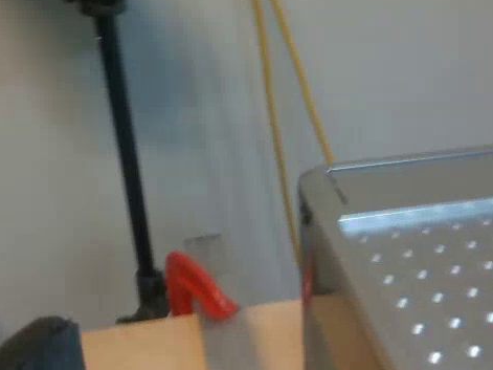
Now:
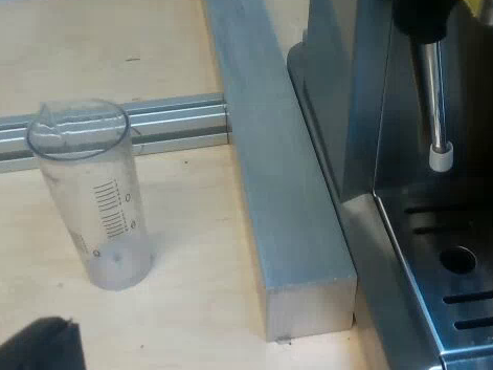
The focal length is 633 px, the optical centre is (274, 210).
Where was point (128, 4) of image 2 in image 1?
[135, 344]
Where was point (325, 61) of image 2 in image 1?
out of view
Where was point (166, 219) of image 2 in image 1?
out of view
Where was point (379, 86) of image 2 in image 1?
out of view
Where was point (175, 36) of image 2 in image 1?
out of view
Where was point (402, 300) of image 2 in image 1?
out of view
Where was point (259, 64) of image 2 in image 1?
out of view
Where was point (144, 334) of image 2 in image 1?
out of view
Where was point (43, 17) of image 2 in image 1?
hidden
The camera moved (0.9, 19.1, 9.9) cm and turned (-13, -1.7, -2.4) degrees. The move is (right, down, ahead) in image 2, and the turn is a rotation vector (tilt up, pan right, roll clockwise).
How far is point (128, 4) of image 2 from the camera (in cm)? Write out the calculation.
Match in image 1: (135, 344)
Lens distortion: small
Corrected for the turn = (135, 344) rotated by (13, 1.7, 2.4) degrees = (155, 193)
Parallax in y = 193 − 4 = 189 px
Pixels from centre = 193 − 210 = -17 px
Depth = (focal length × move down − pixels from centre × move ahead) / parallax = (633 × 19.1 − (-17) × 9.9) / 189 = (12090.3 − (-168.3)) / 189 = 12258.6 / 189 = 64.9 cm
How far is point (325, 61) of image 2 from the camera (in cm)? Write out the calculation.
Match in image 1: out of view, so can't triangulate
Depth ≈ 38.9 cm
